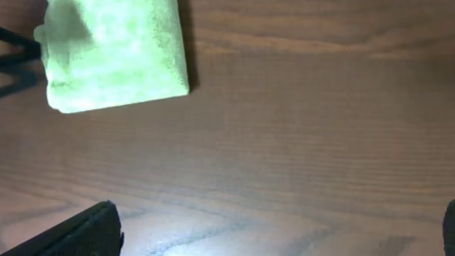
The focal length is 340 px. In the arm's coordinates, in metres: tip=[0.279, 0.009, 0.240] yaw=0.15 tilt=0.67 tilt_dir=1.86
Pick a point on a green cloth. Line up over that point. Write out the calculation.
Green cloth: at (109, 33)
Spot straight below the gripper: (305, 196)
Offset right in the picture ≈ -0.198 m
Offset up in the picture ≈ 0.162 m
Picture right, in the arm's axes = (cos(yaw), sin(yaw)) = (cos(0.15), sin(0.15)) = (0.989, 0.149)
Picture up, in the arm's axes = (-sin(yaw), cos(yaw)) = (-0.149, 0.989)
Move = offset right × picture right + offset up × picture up = -0.198 × (0.989, 0.149) + 0.162 × (-0.149, 0.989) = (-0.220, 0.131) m
New position = tip + move = (0.279, 0.009) + (-0.220, 0.131) = (0.059, 0.140) m
Length of the move = √((-0.220)² + 0.131²) = 0.256 m
Lined up to begin with (within 0.02 m)? 0.256 ≥ 0.02, so no
